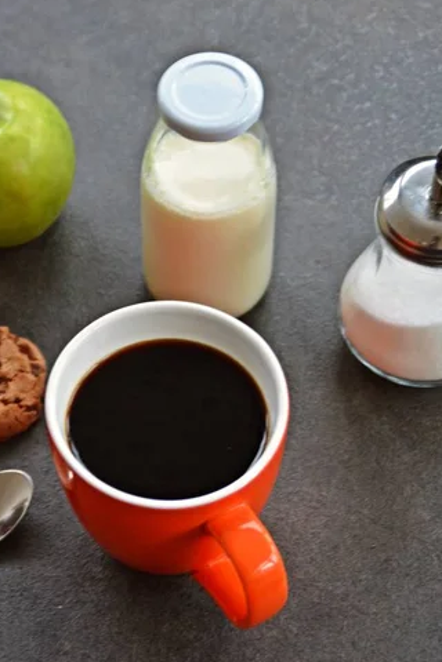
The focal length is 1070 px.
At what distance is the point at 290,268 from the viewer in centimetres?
83

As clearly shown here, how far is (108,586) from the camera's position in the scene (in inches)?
27.0

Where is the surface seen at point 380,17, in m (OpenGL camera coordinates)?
(0.15, 0.29, -0.98)

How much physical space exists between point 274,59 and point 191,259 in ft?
0.91

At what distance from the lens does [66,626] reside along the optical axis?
2.20 ft

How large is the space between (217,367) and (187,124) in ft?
0.51

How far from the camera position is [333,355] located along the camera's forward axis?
79 cm

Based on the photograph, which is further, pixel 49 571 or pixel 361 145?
pixel 361 145

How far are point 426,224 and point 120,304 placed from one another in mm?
254

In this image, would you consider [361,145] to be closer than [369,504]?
No

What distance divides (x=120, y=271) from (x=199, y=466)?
9.5 inches

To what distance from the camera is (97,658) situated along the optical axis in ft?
2.16

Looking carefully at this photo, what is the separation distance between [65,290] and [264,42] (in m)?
0.31

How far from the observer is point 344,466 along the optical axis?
74cm

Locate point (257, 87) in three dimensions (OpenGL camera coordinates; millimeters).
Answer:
(24, 158, -690)

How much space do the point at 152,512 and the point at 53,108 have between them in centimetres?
38

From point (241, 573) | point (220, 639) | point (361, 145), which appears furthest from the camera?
point (361, 145)

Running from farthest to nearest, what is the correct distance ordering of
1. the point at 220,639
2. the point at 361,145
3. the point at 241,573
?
the point at 361,145
the point at 220,639
the point at 241,573

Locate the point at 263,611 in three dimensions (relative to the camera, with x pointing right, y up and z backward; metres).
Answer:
(0.02, -0.15, -0.57)

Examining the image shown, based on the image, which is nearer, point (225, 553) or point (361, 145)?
point (225, 553)

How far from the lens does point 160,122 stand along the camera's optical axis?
735 mm

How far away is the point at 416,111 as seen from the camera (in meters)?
0.92

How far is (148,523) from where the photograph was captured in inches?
23.4
